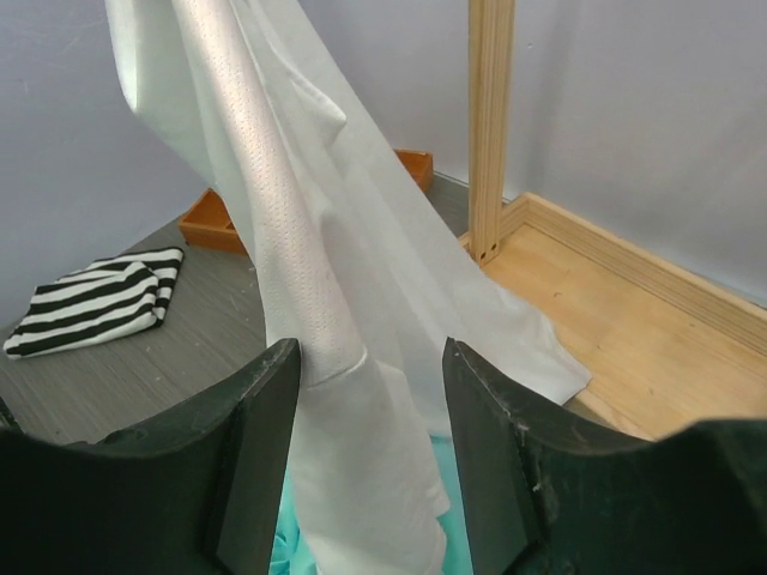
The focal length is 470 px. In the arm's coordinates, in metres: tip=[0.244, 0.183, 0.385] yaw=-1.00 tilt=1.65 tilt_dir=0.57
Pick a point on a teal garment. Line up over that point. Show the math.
Teal garment: at (291, 557)
Going straight down, the gripper lands at: (376, 386)
Offset right in the picture ≈ -0.078 m
Offset up in the picture ≈ 0.001 m
Picture right, in the arm's axes = (cos(yaw), sin(yaw)) = (cos(-1.00), sin(-1.00)) = (0.540, -0.841)
Picture up, in the arm's axes = (-sin(yaw), cos(yaw)) = (0.841, 0.540)
Move = offset right * picture right + offset up * picture up = -0.078 * (0.540, -0.841) + 0.001 * (0.841, 0.540) = (-0.041, 0.066) m
Target = tip + move = (0.244, 0.183) + (-0.041, 0.066) = (0.203, 0.249) m
Distance to move = sqrt((-0.041)^2 + 0.066^2) = 0.078 m
Lined up before the move (within 0.02 m)? 0.078 >= 0.02, so no
